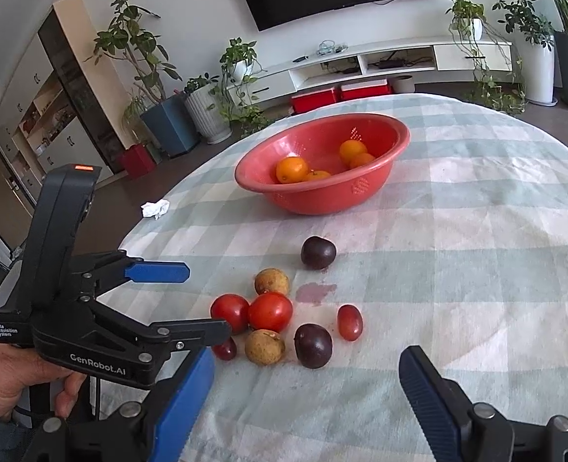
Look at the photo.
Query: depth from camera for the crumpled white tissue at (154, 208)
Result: 46.8 cm.
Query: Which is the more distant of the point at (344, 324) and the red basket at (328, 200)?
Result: The red basket at (328, 200).
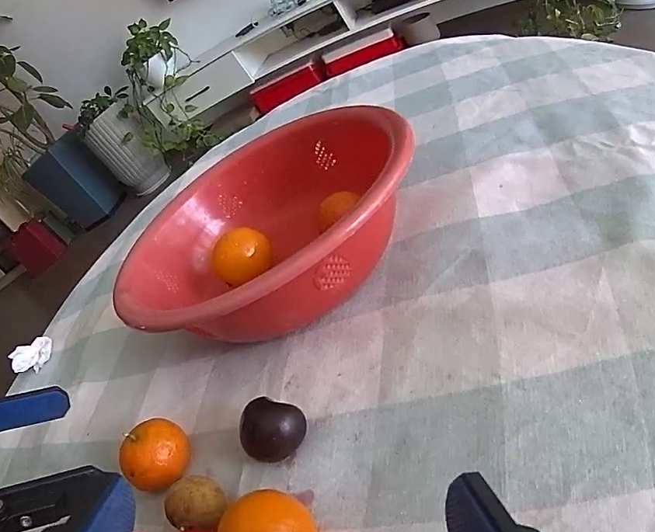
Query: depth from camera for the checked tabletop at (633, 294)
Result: 17.0 cm.
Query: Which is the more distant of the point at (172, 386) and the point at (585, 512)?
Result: The point at (172, 386).
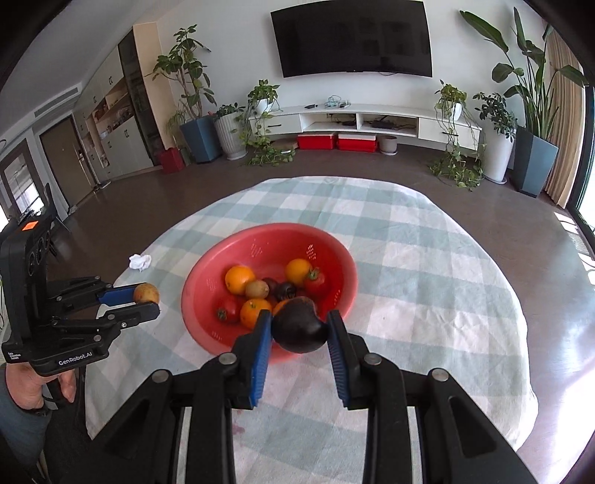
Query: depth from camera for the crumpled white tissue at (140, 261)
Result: 36.6 cm.
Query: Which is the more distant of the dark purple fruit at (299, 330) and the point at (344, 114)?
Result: The point at (344, 114).
